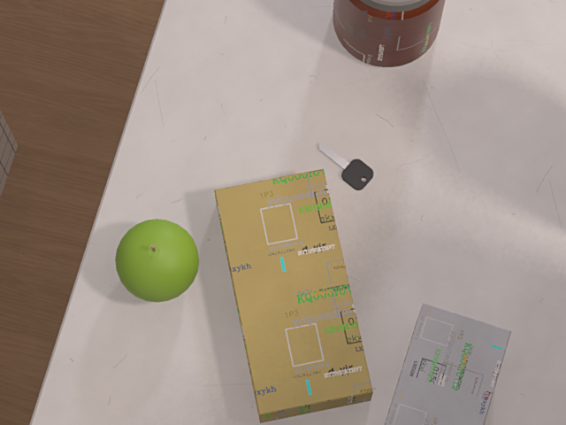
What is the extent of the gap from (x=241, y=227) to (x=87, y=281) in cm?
13.0

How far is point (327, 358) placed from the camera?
1.151 m

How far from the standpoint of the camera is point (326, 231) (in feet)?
3.870

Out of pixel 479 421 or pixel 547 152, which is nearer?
pixel 479 421

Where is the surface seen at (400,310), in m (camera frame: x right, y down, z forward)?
(0.090, 0.075, 1.198)

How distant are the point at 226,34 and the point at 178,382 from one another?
28.9cm

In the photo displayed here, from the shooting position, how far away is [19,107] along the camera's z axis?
2.199 meters

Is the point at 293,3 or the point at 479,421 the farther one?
the point at 293,3

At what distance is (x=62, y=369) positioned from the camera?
46.69 inches

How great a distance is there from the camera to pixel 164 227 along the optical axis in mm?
1163

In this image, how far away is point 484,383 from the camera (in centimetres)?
110.8

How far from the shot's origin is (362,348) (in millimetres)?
1153

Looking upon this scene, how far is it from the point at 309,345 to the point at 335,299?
0.040 metres

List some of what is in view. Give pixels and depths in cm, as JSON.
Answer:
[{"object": "box", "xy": [293, 296], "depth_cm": 116.5}]

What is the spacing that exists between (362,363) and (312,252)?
92 mm

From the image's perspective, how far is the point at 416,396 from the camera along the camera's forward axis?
1.106 metres

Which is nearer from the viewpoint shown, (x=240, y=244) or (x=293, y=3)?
(x=240, y=244)

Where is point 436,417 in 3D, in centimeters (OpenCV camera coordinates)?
(10.9, 14.5, 110.1)
